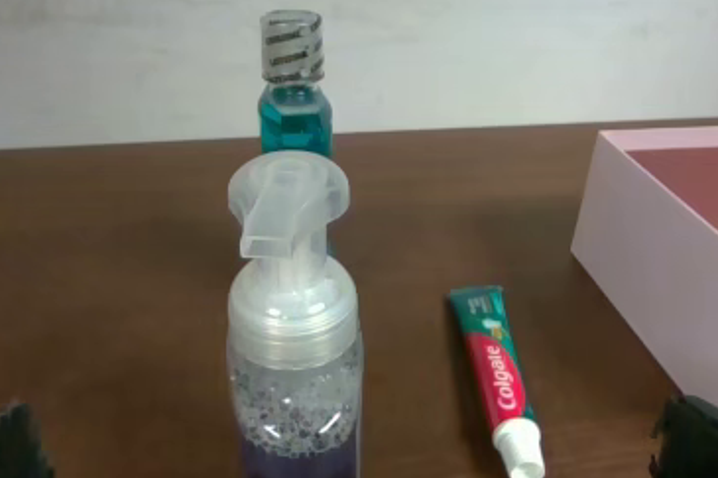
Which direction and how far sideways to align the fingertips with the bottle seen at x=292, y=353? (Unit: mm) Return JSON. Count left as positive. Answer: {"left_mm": 17}
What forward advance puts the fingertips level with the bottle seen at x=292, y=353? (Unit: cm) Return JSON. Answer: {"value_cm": 7.1}
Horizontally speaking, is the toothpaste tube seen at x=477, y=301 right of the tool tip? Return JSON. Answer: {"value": true}
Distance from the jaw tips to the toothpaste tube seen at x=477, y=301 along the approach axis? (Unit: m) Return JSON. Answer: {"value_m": 0.242}
